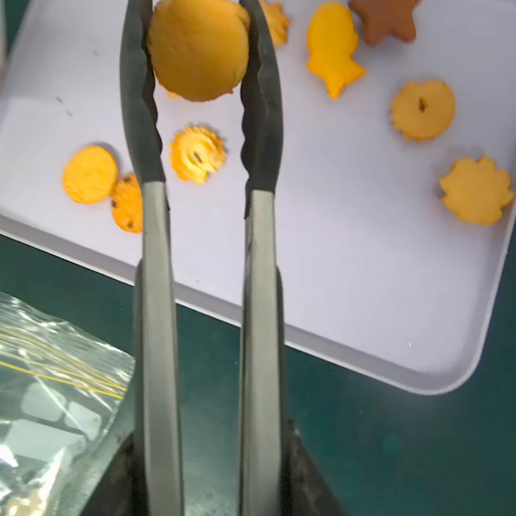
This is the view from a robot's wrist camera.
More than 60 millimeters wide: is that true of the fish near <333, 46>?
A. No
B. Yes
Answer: A. No
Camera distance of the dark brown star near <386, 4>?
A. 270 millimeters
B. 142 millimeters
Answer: A. 270 millimeters
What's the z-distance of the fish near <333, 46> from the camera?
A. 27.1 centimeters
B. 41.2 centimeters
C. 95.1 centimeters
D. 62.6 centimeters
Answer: A. 27.1 centimeters
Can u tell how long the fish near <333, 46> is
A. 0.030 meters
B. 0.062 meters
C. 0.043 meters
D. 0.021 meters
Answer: B. 0.062 meters
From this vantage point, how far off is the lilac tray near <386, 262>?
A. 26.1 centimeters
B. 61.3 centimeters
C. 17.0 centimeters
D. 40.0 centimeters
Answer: A. 26.1 centimeters
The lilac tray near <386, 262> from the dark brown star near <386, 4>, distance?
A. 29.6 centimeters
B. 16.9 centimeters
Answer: B. 16.9 centimeters
